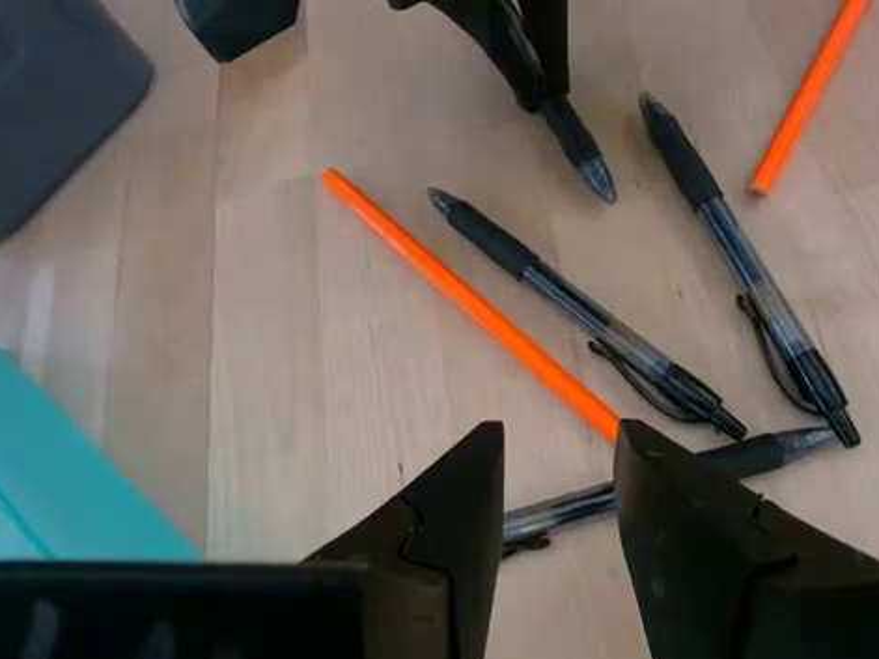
Left or right: which direction should I push the grey bin @ (27, 68) to widen its gap from the photo's centre line?
Options: left | right
Answer: left
If this photo were rotated 360 degrees, which side would the teal bin @ (19, 495) be on, left or right?
Options: left | right
Answer: left
